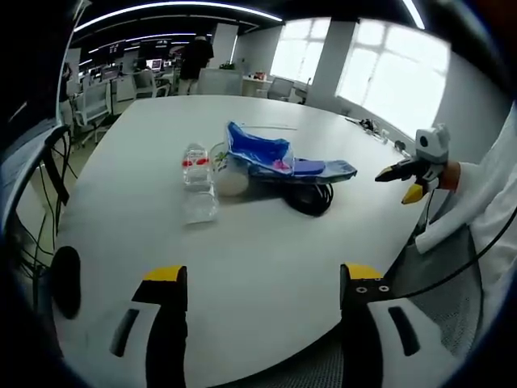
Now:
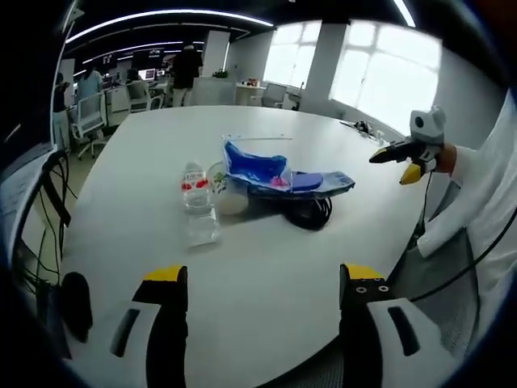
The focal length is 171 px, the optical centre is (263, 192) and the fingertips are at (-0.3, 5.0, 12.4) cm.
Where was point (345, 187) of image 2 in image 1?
[347, 175]
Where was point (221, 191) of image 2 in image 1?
[222, 170]
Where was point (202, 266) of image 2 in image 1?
[199, 245]
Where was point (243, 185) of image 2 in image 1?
[244, 164]
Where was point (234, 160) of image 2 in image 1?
[237, 140]
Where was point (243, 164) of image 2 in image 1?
[245, 145]
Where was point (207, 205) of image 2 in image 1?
[206, 182]
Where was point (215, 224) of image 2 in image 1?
[213, 201]
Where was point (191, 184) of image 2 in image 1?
[192, 161]
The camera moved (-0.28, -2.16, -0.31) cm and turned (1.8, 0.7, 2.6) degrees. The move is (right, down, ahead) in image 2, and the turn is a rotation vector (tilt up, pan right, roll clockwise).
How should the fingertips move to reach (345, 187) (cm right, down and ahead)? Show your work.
In image 1: (347, 175)
Lens distortion: too large to triangulate
Depth by eye ≈ 30.8 cm
Right of the camera ≈ 16.0 cm
Down from the camera ≈ -0.9 cm
Offset = (right, down, depth) - fingertips = (16.0, -0.9, 30.8) - (-0.3, 5.0, 12.4) = (16.3, -5.9, 18.4) cm
Is that point where the fingertips would close? no
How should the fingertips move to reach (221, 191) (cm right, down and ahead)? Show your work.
In image 1: (222, 170)
Lens distortion: small
With the camera's turn undone = (222, 170) rotated by (-1.8, -0.7, -2.6) degrees = (219, 177)
Shift in y = 177 - 191 = -14 px
Pixels from centre = 177 - 192 = -15 px
Depth = (focal length * move down - pixels from centre * move ahead) / shift = (171 * (-2.16) - (-15) * (-0.31)) / (-14) = (-369.36 - 4.65) / (-14) = -374.01 / (-14) = 26.7 cm
Right of the camera ≈ -6.7 cm
Down from the camera ≈ -0.1 cm
Offset = (right, down, depth) - fingertips = (-6.7, -0.1, 26.7) - (-0.3, 5.0, 12.4) = (-6.4, -5.1, 14.3) cm
Is that point where the fingertips would close? no
